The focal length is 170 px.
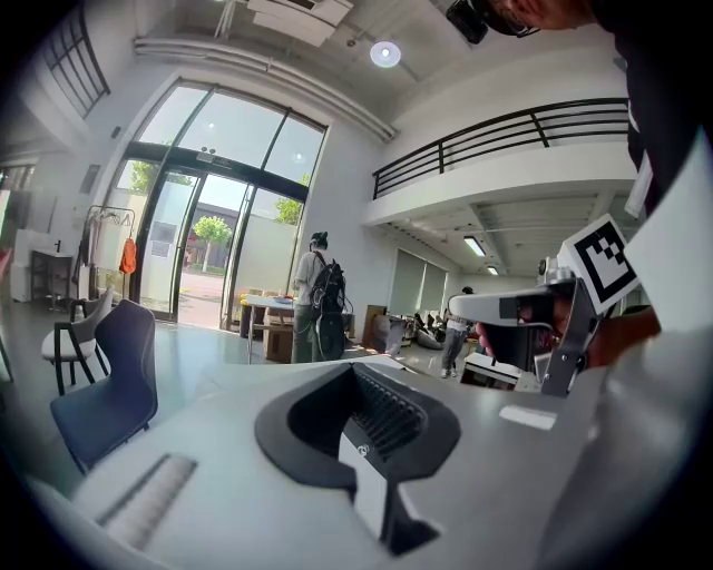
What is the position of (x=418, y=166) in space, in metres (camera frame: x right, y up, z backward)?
(1.161, 2.089, -2.554)

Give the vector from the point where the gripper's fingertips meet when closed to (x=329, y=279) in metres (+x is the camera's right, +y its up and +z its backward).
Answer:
(-0.213, 0.079, -1.307)

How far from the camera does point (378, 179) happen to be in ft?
11.097

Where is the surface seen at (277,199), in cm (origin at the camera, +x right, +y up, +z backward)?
(-132.5, 146.9, -265.2)

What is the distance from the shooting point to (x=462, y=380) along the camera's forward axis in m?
1.533

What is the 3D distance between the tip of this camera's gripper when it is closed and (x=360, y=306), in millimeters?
3486

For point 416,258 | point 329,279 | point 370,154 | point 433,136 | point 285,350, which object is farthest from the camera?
point 416,258

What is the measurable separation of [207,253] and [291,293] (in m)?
1.526

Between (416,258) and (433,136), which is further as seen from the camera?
(416,258)

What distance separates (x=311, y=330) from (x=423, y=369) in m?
2.510

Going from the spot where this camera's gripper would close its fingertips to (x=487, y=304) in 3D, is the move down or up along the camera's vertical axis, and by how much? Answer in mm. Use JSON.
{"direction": "up", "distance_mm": 33}

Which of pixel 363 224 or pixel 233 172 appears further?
pixel 363 224

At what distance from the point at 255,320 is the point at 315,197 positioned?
7.454 ft

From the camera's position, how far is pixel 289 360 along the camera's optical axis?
1.935 m

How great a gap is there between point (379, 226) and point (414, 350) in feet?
10.244

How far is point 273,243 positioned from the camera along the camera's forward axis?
2.691 meters

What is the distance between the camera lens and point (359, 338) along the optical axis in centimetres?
363.3

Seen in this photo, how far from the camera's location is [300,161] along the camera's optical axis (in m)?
2.756

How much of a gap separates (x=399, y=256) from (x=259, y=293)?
328.4 cm

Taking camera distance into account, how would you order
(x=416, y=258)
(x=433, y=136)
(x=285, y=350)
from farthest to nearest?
(x=416, y=258)
(x=433, y=136)
(x=285, y=350)

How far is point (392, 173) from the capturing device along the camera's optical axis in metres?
3.128

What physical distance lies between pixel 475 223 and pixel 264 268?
12.490 ft

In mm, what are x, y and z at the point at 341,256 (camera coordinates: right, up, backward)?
(-227, 506, -3187)

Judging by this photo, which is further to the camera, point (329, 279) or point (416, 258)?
point (416, 258)

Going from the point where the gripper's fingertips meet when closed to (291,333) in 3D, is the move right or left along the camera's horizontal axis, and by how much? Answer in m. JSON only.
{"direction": "left", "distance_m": 0.759}

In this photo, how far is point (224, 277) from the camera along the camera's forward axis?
2303mm

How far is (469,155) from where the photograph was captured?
1.821m
